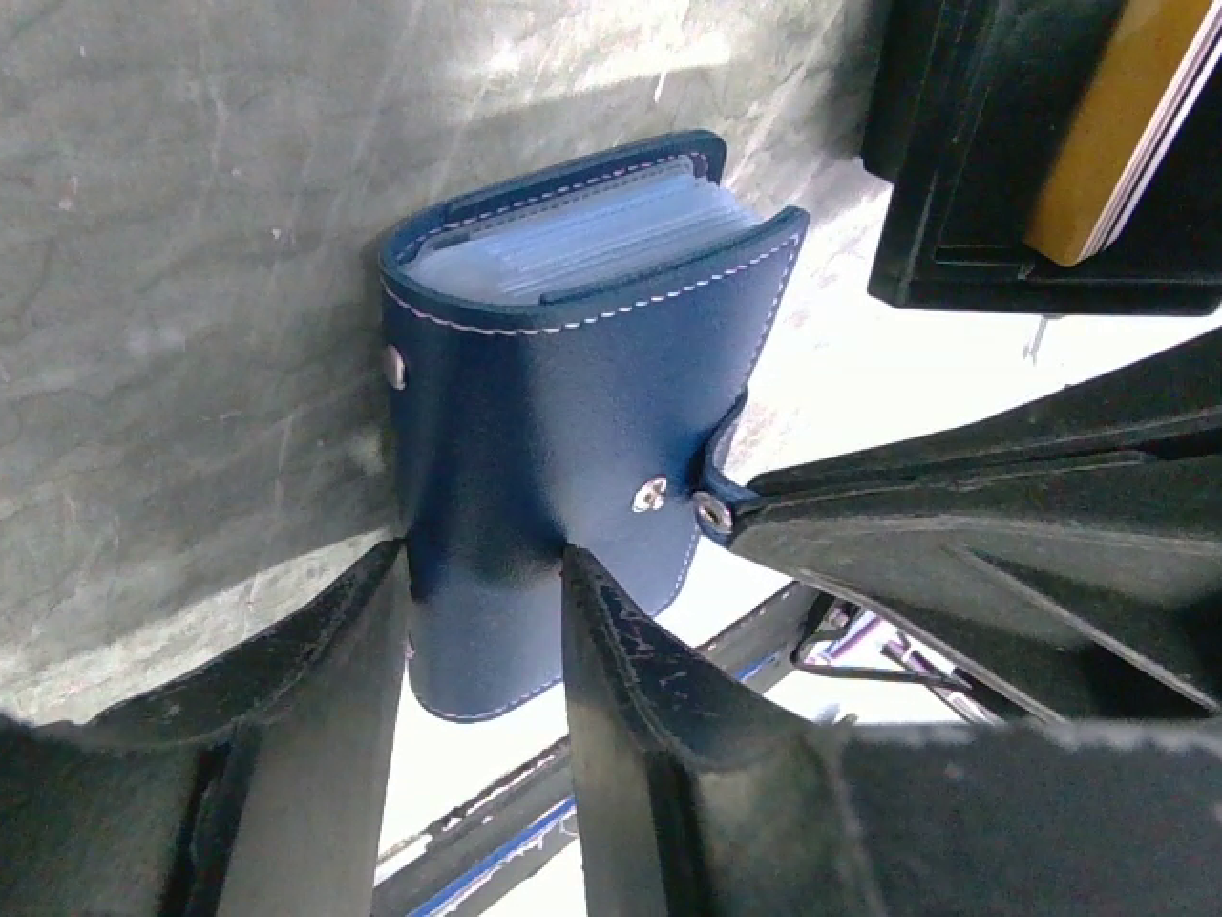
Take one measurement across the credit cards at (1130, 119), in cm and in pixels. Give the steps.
Real span ≈ 1.7 cm
Edges: (1086, 94), (1170, 142)
Apparent span = √((1170 − 1086)² + (142 − 94)²) = 97 px
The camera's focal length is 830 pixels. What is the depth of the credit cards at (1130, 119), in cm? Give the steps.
Distance from the camera = focal length × real span / apparent span = 830 × 1.7 / 97 = 14.5 cm
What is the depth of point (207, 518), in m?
0.13
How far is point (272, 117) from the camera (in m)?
0.10
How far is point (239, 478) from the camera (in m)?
0.13
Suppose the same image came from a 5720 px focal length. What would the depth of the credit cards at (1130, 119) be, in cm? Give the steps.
Distance from the camera = focal length × real span / apparent span = 5720 × 1.7 / 97 = 100.2 cm
